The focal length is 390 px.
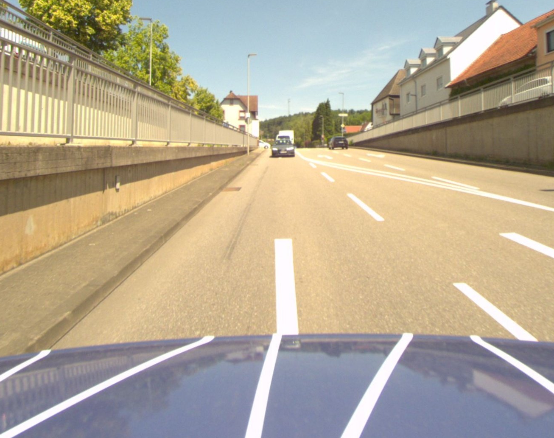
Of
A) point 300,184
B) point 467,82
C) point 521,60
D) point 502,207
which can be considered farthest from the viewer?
point 467,82

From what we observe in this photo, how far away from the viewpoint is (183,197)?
9975 mm

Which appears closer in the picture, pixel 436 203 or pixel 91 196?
pixel 91 196

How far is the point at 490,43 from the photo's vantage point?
111 ft

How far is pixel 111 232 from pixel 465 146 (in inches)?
743

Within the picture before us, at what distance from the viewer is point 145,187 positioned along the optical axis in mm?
8178

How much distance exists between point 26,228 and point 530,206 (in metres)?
9.16

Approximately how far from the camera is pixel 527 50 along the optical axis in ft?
81.3

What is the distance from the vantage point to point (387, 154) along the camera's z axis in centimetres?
2911

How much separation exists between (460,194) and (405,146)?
20.8 meters

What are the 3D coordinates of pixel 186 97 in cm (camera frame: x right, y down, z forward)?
(-1034, -1366, 4190)

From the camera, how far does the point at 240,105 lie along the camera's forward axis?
70941 mm

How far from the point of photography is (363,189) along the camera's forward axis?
1152 cm

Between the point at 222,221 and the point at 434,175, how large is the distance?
1009cm

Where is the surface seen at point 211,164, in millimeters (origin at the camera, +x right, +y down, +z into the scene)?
(-2721, -2298, 15807)

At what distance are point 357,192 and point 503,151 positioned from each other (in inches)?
379

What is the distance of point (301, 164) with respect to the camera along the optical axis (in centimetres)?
2281

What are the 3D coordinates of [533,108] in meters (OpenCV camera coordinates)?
(9.78, -4.19, 14.14)

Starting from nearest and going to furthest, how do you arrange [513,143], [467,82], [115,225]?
[115,225] < [513,143] < [467,82]

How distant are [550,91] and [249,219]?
14.5m

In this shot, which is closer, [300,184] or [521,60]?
[300,184]

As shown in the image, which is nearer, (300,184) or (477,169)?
(300,184)

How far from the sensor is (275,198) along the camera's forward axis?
10441mm
